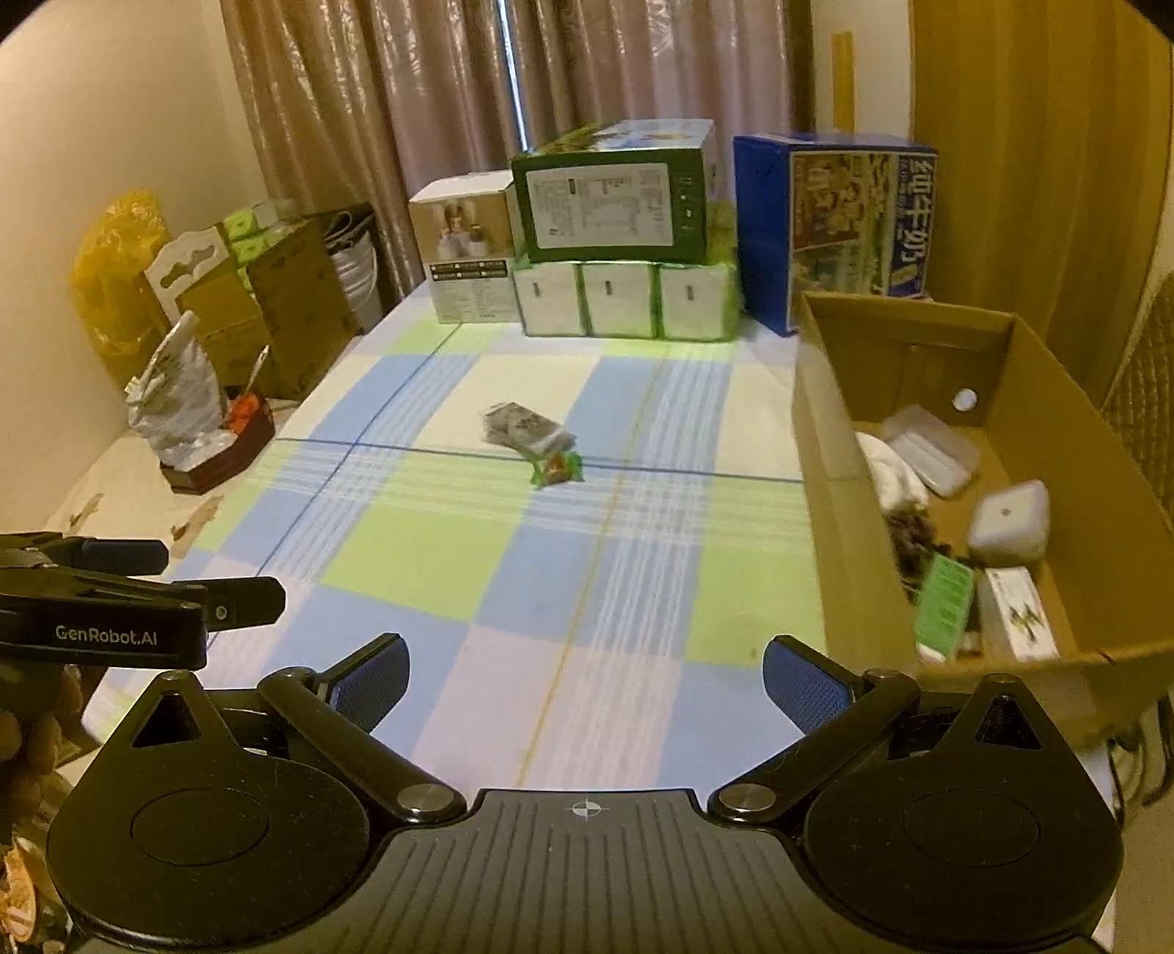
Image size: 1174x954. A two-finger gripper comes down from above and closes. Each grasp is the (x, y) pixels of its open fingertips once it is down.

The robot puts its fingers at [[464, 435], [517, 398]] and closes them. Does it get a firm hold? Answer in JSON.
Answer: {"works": false, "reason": "off_balance"}

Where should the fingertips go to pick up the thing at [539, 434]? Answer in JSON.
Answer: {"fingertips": [[511, 469], [580, 423]]}

